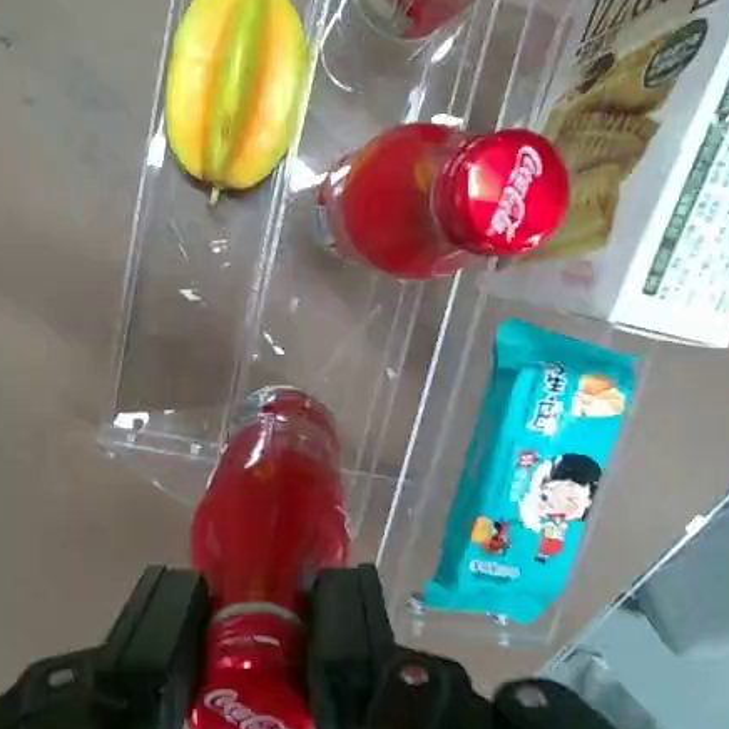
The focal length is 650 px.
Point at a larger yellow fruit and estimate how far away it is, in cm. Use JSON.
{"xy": [234, 79], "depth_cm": 30.9}
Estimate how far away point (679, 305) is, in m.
0.165
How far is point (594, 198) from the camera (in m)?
0.185
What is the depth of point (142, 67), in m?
0.365
